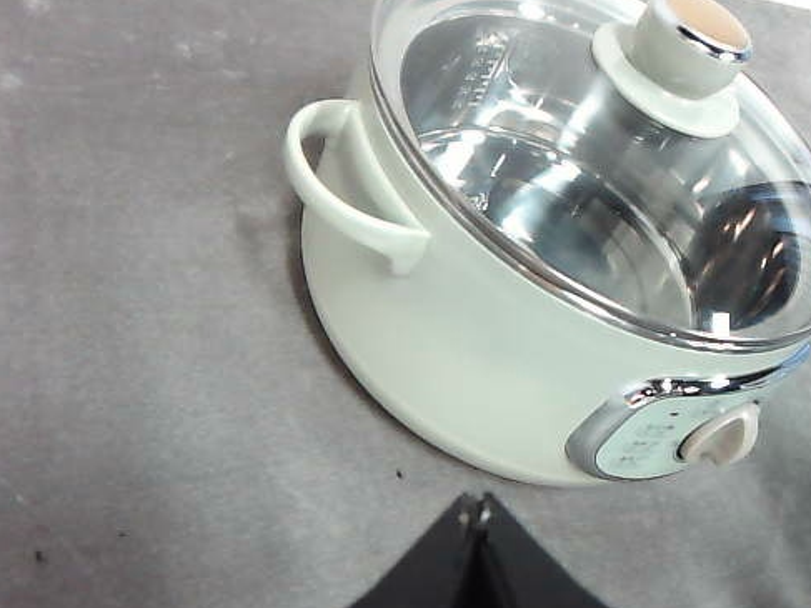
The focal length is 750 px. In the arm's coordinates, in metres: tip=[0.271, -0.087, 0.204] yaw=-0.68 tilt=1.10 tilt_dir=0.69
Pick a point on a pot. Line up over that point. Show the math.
Pot: at (448, 348)
Where the gripper would land: below the picture
Offset right in the picture ~ 0.028 m
Offset up in the picture ~ 0.136 m
Picture right, in the arm's axes = (cos(yaw), sin(yaw)) = (cos(-0.68), sin(-0.68)) = (0.778, -0.629)
Picture up, in the arm's axes = (-sin(yaw), cos(yaw)) = (0.629, 0.778)
Move = offset right * picture right + offset up * picture up = 0.028 * (0.778, -0.629) + 0.136 * (0.629, 0.778) = (0.107, 0.088) m
Goal = tip + move = (0.271, -0.087) + (0.107, 0.088) = (0.378, 0.001) m
Distance to move = sqrt(0.107**2 + 0.088**2) = 0.139 m
Lined up before the move (within 0.02 m)? 0.139 >= 0.02, so no
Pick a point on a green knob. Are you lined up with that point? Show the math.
Green knob: at (690, 40)
Where the gripper would land: below the picture
Offset right in the picture ~ 0.082 m
Offset up in the picture ~ 0.213 m
Picture right, in the arm's axes = (cos(yaw), sin(yaw)) = (cos(-0.68), sin(-0.68)) = (0.778, -0.629)
Picture up, in the arm's axes = (-sin(yaw), cos(yaw)) = (0.629, 0.778)
Move = offset right * picture right + offset up * picture up = 0.082 * (0.778, -0.629) + 0.213 * (0.629, 0.778) = (0.198, 0.114) m
Goal = tip + move = (0.271, -0.087) + (0.198, 0.114) = (0.469, 0.027) m
Distance to move = sqrt(0.198**2 + 0.114**2) = 0.228 m
Lined up (within 0.02 m)? 0.228 >= 0.02, so no
